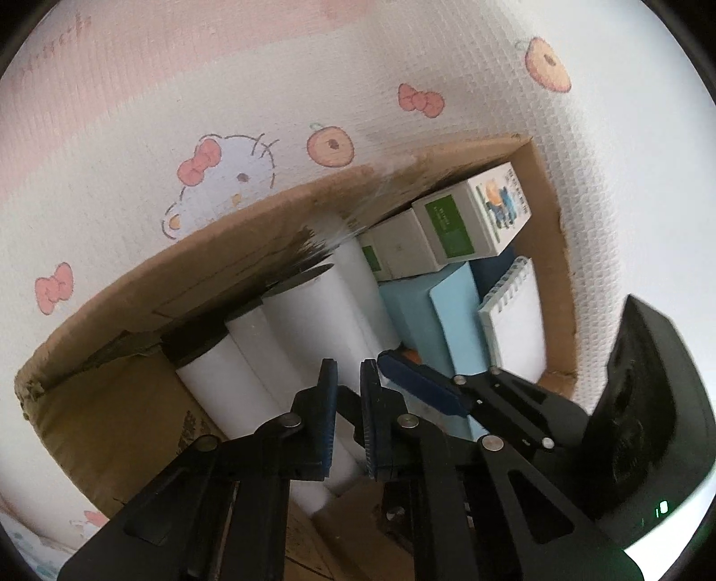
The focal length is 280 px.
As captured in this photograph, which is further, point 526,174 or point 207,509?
point 526,174

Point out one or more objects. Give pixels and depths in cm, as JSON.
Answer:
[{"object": "cartoon-printed mat", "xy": [224, 134], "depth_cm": 22.1}]

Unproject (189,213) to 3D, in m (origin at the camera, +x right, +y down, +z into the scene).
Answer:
(-0.152, -0.077, 0.213)

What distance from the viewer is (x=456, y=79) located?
19.6cm

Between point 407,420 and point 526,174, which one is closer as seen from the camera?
point 407,420

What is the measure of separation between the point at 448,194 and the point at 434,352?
109 mm

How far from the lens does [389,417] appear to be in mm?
83

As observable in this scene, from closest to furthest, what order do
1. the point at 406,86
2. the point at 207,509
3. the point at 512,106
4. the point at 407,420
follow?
the point at 207,509 → the point at 407,420 → the point at 512,106 → the point at 406,86

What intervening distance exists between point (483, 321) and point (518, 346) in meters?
0.050

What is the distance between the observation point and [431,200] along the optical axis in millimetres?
165

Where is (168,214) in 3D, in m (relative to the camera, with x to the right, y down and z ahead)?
(-0.170, -0.076, 0.202)

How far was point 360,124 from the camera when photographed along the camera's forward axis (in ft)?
0.963

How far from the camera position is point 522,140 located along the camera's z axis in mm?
158

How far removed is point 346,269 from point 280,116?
0.193m

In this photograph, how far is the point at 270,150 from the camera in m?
0.249

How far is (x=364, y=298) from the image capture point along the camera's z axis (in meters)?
0.225

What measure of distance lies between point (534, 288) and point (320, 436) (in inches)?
8.40

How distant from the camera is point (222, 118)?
217 mm
